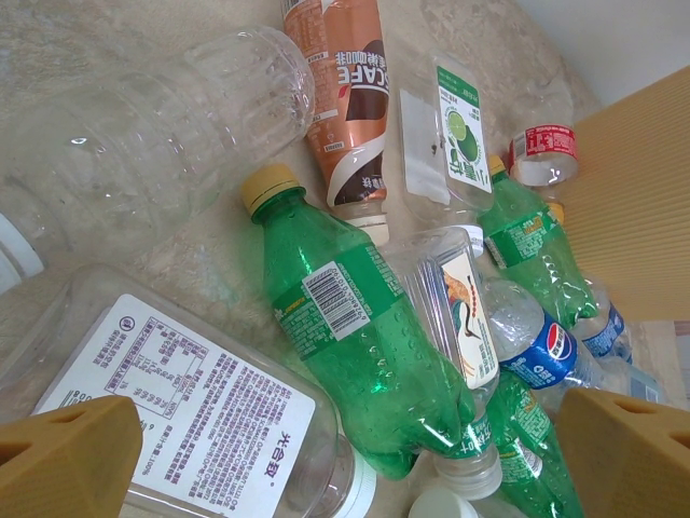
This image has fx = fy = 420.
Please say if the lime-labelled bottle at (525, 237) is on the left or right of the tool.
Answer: right
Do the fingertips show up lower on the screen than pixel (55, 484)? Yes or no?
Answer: no
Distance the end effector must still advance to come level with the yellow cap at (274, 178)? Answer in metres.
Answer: 0.139 metres
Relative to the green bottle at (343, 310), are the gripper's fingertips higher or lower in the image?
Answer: lower
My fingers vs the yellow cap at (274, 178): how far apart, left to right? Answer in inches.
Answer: left: 1.4 inches
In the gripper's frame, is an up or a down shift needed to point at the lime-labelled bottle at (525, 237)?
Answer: down
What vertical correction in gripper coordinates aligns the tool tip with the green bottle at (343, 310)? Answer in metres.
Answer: down: 0.029 metres
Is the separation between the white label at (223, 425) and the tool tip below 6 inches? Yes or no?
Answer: yes
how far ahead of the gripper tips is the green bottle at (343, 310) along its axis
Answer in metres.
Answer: 0.085 metres
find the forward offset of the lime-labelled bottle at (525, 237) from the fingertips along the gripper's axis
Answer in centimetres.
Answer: 24.7 centimetres
